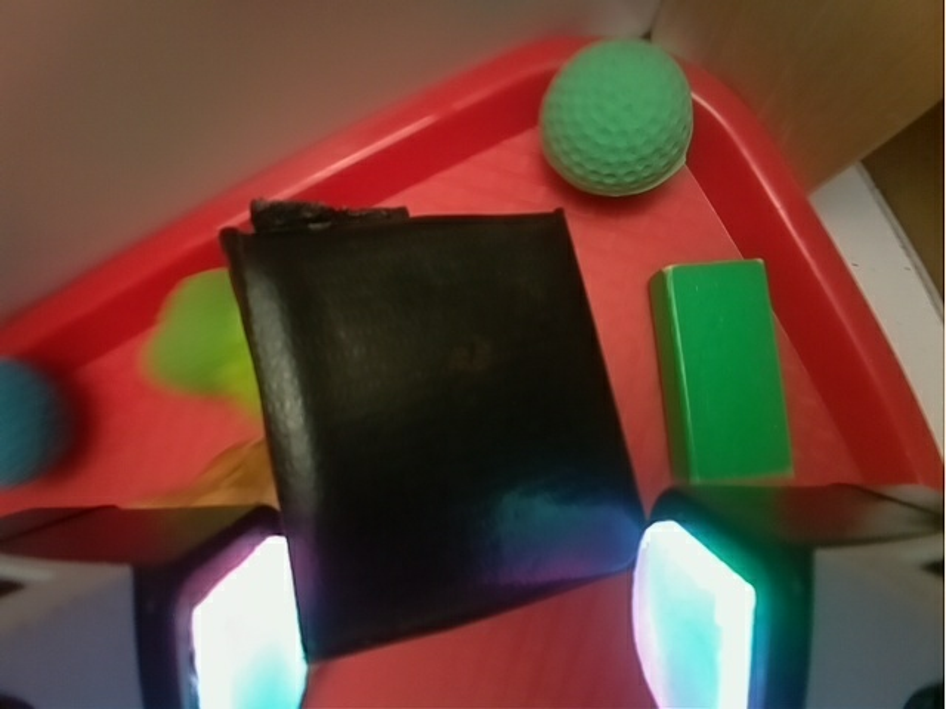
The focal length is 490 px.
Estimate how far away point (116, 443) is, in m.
0.154
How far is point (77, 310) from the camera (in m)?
0.144
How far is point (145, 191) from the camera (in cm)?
13.2
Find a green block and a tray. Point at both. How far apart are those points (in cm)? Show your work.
Green block: pixel (717, 350), depth ≈ 13.3 cm
Tray: pixel (458, 148), depth ≈ 15.3 cm
Difference across the image ≈ 9.6 cm
Depth difference = 15.3 - 13.3 = 2.0 cm
Total distance = sqrt(difference across the image^2 + depth difference^2) = sqrt(9.6^2 + 2.0^2) = 9.8 cm
